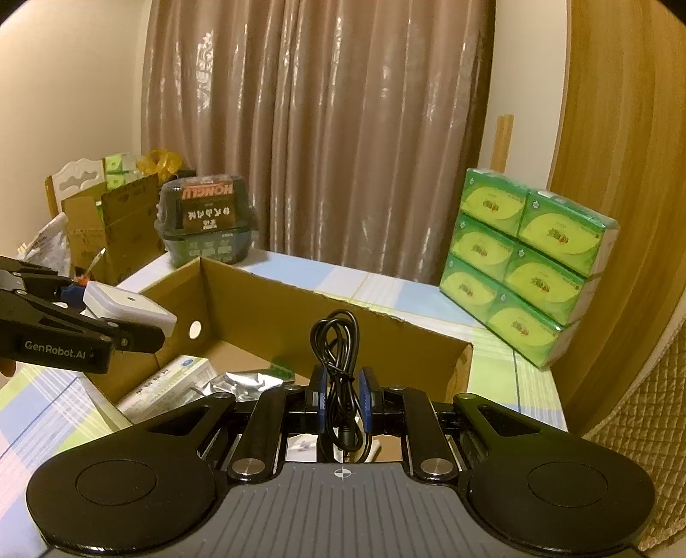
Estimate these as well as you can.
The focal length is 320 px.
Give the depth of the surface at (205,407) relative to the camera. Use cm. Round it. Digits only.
8
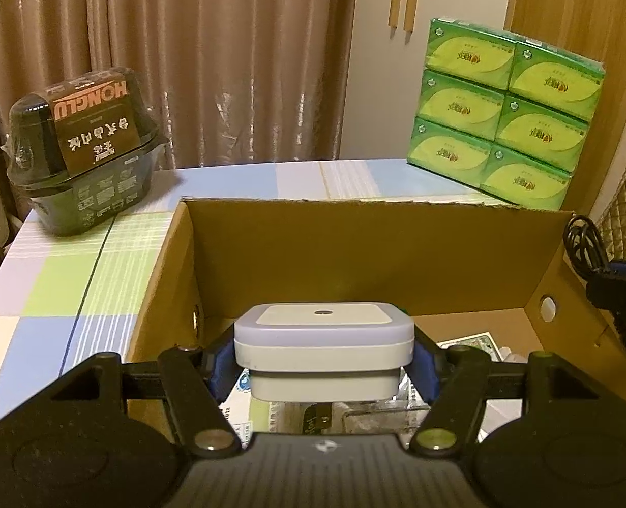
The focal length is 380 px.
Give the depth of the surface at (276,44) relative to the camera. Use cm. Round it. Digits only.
114
